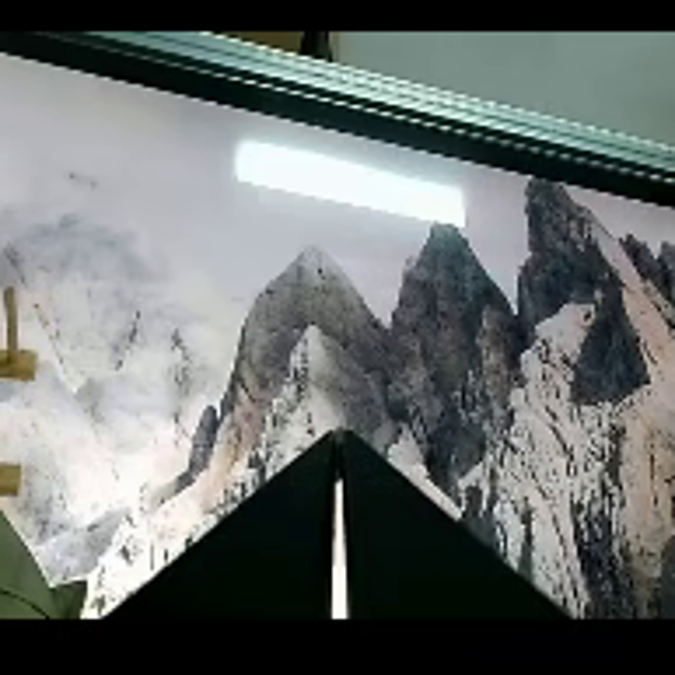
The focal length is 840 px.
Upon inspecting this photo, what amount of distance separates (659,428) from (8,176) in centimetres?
67.0

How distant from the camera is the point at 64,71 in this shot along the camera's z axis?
2.857ft

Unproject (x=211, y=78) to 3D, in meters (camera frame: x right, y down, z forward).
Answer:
(-0.136, -0.280, 0.905)

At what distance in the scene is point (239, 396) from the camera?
0.712 m

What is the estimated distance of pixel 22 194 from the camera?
75.7 centimetres

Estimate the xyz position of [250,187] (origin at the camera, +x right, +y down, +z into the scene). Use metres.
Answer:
(-0.089, -0.153, 0.851)

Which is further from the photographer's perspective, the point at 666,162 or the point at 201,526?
the point at 666,162

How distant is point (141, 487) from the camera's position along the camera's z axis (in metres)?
0.643

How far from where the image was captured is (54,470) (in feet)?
2.030

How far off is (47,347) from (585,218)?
62.8 centimetres

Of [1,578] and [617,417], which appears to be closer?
[1,578]

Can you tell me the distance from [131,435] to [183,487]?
59 mm

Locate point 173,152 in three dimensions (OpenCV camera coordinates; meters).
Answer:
(-0.167, -0.188, 0.848)

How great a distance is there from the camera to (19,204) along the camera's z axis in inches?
29.45

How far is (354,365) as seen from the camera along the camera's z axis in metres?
0.765

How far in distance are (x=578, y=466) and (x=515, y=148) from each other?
0.395m

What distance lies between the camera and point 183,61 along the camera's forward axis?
89.8cm

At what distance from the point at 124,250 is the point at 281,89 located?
0.941ft

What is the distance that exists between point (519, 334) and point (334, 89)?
0.342m

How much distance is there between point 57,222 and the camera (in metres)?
0.750
